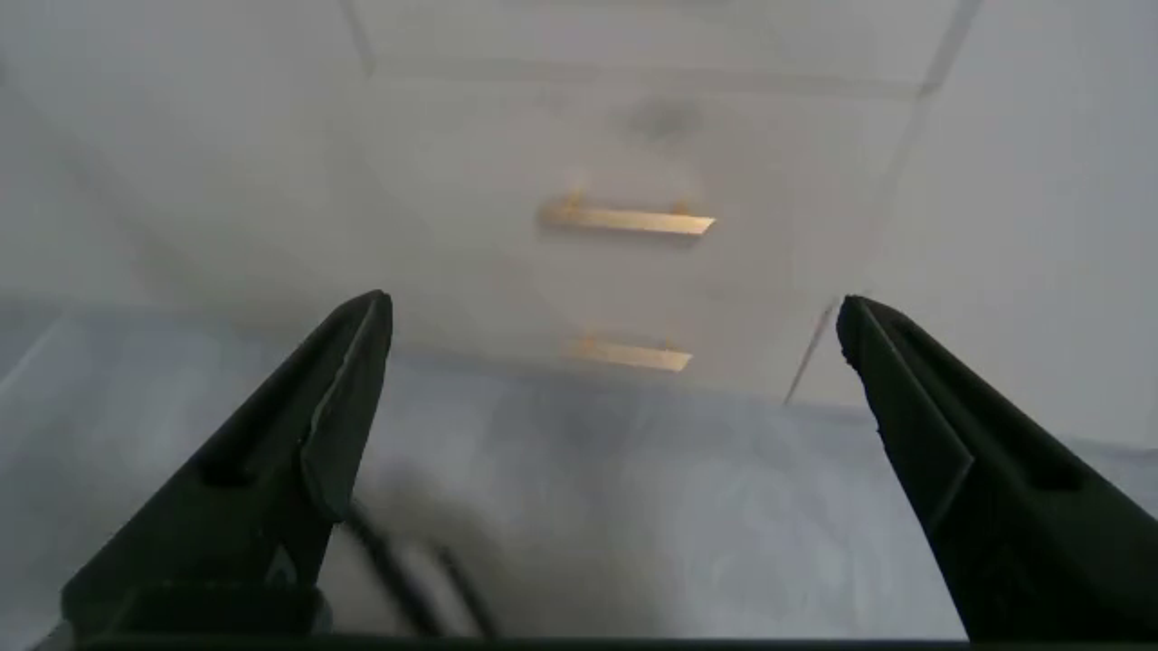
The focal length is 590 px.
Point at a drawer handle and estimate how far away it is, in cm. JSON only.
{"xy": [645, 355], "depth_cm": 74.0}
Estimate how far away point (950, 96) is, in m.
0.382
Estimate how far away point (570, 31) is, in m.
0.394
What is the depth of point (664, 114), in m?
0.435
